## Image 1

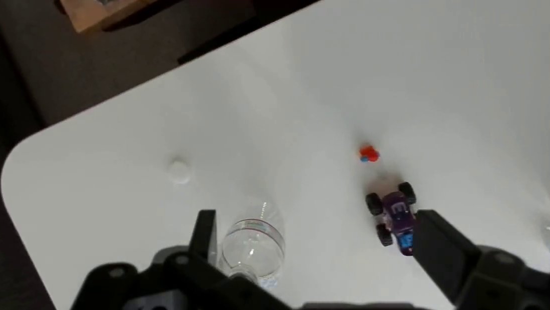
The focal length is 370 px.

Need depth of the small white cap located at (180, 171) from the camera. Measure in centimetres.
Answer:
47.3 centimeters.
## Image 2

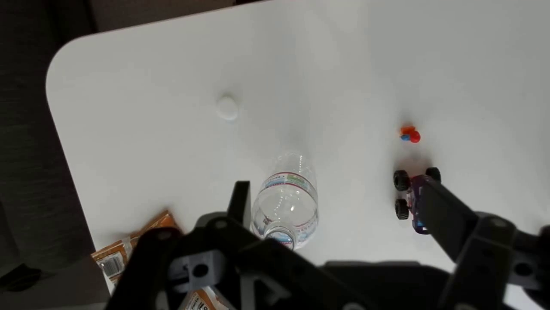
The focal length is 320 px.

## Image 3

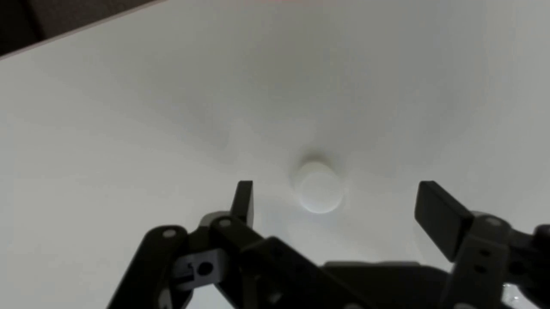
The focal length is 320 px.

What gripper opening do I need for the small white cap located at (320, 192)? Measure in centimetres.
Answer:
2.7 centimeters.
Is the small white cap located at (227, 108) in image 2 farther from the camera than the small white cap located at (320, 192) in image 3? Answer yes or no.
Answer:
Yes.
